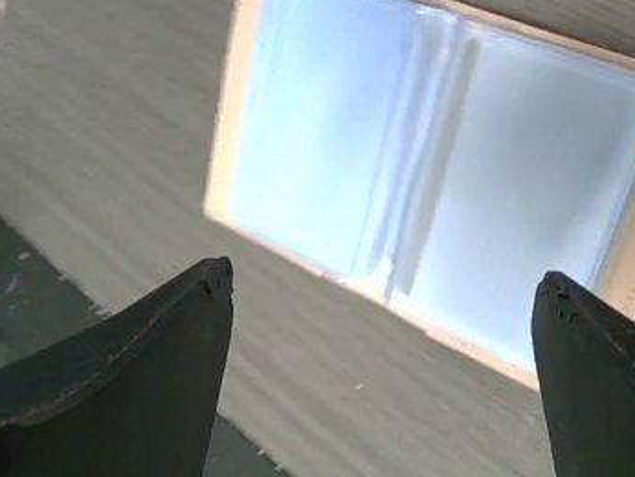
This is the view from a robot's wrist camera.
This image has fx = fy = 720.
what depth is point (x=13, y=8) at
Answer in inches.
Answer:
13.0
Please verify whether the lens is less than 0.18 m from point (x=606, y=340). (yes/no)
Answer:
yes
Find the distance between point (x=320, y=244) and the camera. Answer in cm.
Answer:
25.4
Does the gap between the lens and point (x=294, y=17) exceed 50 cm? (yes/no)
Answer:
no
